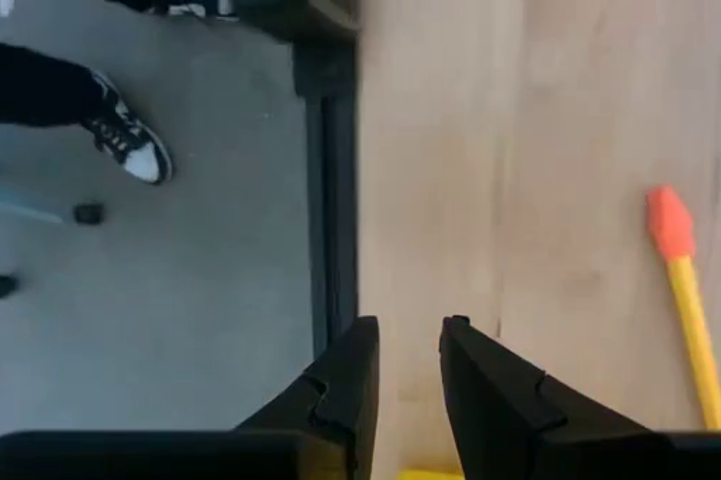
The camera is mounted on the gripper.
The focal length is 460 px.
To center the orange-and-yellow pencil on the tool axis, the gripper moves 9.2 centimeters to the right and 1.4 centimeters up.
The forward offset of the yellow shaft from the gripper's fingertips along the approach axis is 4.9 centimeters.
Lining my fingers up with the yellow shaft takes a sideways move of 9.7 centimeters to the right.
